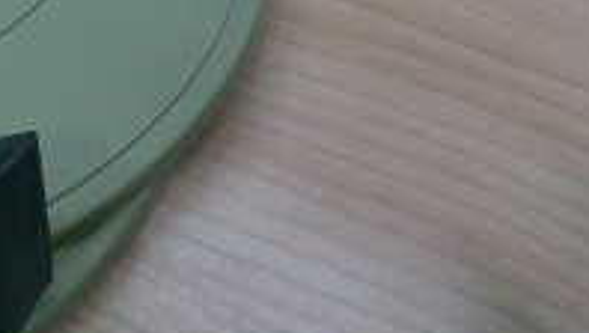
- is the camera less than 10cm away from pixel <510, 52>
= Nope
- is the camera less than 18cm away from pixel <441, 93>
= Yep
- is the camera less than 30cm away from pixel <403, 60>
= Yep
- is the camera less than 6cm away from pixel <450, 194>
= Nope
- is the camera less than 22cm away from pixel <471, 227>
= Yep
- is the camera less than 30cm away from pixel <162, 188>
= Yep
